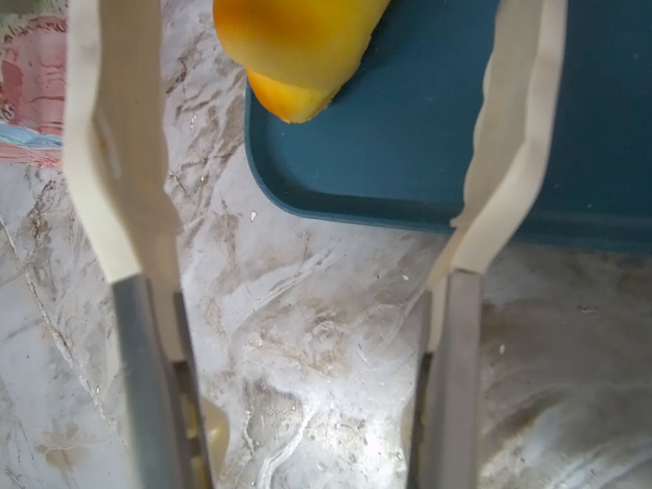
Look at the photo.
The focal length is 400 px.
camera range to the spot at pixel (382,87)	6 in.
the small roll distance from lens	5 in.
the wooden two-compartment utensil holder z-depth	No wooden two-compartment utensil holder in this image.
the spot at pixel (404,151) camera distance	6 in.
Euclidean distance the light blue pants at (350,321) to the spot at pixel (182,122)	Light blue pants not visible.
